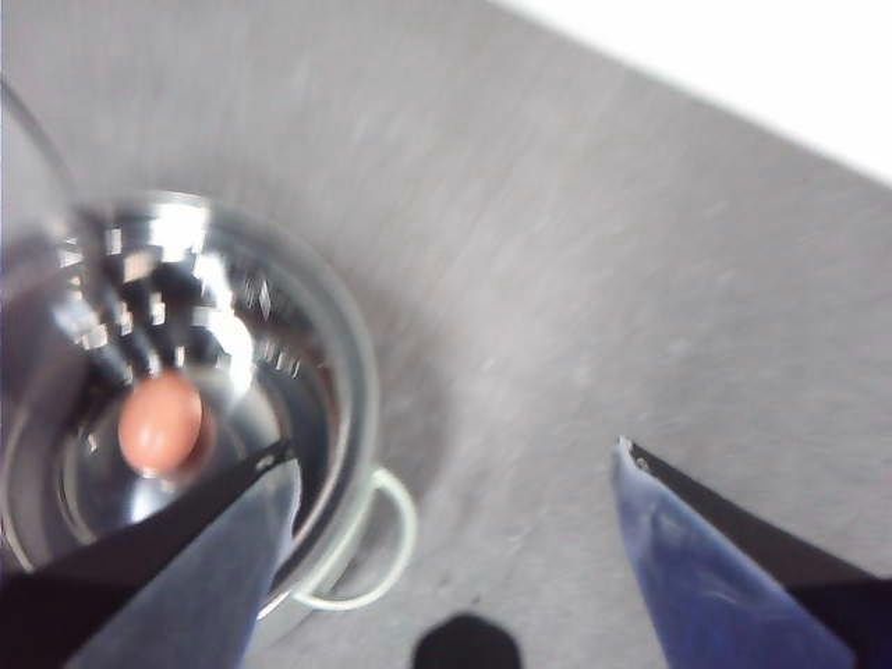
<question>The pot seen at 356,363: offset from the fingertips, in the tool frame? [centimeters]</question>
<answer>Measured from the fingertips in the gripper's frame, the pot seen at 356,363 lies 5.2 centimeters left, 6.0 centimeters down and 18.2 centimeters forward.</answer>
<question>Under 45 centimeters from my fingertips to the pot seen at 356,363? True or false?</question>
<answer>True.</answer>
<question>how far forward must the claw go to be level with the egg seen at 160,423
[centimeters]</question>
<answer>About 20.4 centimeters.</answer>
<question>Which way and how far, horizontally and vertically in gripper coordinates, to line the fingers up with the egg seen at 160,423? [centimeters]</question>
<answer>The alignment correction needed for the egg seen at 160,423 in the tool frame is 16.9 centimeters left and 10.7 centimeters down.</answer>
